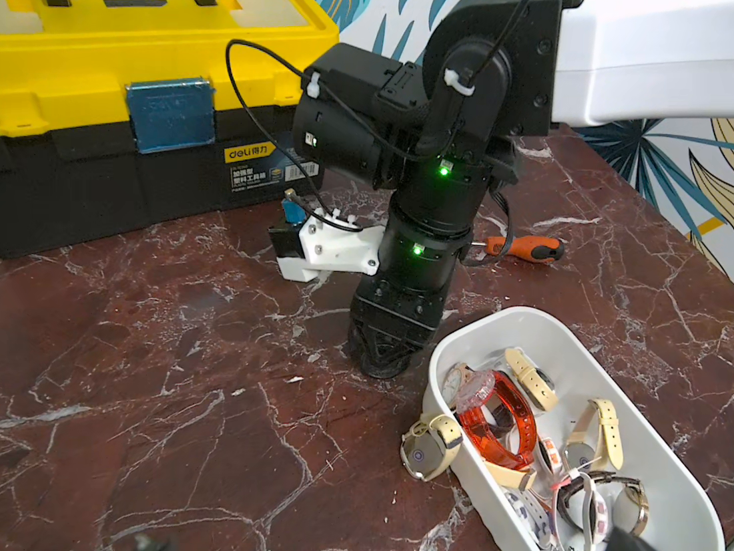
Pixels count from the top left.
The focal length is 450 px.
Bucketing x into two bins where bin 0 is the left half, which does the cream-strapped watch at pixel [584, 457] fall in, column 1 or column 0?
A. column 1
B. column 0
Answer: A
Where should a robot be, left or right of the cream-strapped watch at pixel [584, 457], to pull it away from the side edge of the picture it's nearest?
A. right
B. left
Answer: B
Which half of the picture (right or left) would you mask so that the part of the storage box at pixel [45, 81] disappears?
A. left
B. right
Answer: A
